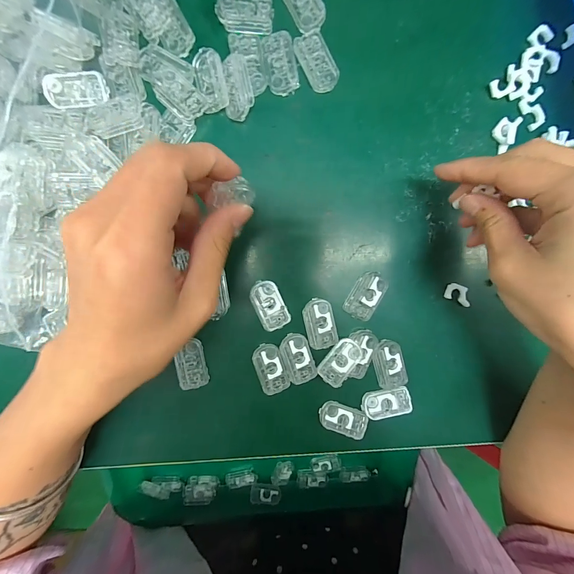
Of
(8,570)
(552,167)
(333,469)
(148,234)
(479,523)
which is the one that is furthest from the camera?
(333,469)

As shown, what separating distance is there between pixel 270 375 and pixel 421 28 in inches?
10.60

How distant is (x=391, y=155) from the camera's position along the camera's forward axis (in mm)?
215

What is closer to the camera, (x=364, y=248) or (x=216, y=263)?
(x=216, y=263)

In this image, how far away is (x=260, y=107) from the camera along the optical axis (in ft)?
0.685

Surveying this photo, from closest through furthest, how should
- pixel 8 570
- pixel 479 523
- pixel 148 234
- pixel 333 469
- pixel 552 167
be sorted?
pixel 148 234, pixel 552 167, pixel 8 570, pixel 479 523, pixel 333 469

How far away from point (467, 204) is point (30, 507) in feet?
1.025

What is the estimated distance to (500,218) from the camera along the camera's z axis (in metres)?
0.161

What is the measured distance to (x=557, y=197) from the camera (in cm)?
13.0

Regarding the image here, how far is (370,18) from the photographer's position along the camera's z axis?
0.669 ft

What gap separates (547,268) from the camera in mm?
133

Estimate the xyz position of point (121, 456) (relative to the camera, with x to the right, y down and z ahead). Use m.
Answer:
(-0.134, 0.137, 0.240)

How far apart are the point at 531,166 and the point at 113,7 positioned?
0.265 meters

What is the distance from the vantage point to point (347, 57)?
0.205 metres

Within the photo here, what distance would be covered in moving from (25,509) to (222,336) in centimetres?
17.1

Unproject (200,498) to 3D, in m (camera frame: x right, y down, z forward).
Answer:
(-0.101, 0.247, 0.345)

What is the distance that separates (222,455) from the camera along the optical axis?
0.929 ft

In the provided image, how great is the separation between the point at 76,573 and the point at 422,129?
404 mm

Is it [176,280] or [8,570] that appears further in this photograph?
[8,570]

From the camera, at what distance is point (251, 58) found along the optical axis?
0.199 metres

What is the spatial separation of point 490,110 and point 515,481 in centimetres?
27.9

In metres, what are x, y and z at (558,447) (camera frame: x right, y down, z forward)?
(0.167, 0.099, 0.181)

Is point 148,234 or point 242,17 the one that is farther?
point 242,17
